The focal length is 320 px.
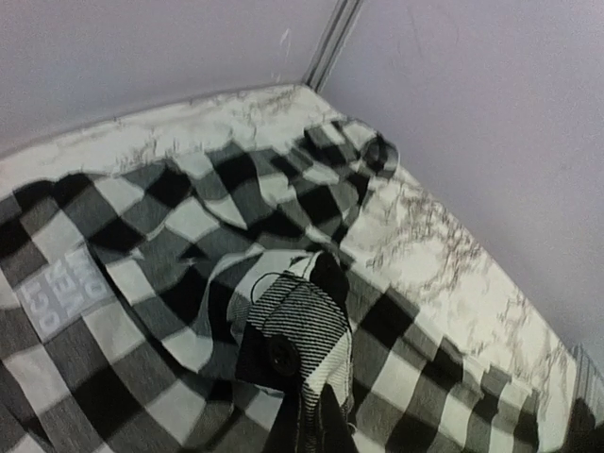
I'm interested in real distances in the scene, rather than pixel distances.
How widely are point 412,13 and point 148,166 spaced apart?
46.0cm

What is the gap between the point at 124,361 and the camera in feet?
0.582

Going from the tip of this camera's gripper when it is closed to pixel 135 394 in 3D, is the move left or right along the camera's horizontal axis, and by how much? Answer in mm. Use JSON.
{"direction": "left", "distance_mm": 112}

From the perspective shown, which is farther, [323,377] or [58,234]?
[58,234]

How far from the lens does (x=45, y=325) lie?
6.27 inches

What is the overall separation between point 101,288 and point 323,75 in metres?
0.551

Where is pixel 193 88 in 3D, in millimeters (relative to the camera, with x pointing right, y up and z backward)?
(-171, 216, -423)

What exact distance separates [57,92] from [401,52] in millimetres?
510

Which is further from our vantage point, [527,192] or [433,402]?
[527,192]

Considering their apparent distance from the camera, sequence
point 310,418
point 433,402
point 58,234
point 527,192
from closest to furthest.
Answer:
1. point 310,418
2. point 58,234
3. point 433,402
4. point 527,192

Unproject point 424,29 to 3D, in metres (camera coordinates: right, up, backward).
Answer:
(0.187, 0.326, -0.418)

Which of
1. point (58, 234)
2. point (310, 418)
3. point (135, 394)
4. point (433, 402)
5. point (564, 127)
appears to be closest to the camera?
point (310, 418)

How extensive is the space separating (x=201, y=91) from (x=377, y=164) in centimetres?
28.7

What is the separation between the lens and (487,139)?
42.5 centimetres

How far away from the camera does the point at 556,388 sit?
32.3 cm

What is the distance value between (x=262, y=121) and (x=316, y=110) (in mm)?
115

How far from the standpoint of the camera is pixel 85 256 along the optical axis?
206 millimetres

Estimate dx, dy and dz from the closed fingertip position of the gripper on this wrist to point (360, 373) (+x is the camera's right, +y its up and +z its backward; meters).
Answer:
(0.044, -0.066, -0.157)

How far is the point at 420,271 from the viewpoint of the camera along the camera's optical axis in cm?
36.0

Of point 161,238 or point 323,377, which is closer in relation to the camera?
point 323,377

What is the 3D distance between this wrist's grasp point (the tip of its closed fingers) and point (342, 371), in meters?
0.016

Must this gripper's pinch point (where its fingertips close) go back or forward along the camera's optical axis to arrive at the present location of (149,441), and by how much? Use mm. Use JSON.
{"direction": "forward", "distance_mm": 55}

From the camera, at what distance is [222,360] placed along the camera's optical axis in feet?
0.694

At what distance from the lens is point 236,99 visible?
17.45 inches

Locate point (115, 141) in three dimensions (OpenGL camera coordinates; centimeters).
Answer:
(-22.3, 10.6, -31.2)

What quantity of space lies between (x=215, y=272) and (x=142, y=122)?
23.8 cm

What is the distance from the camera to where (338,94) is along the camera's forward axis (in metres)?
0.586
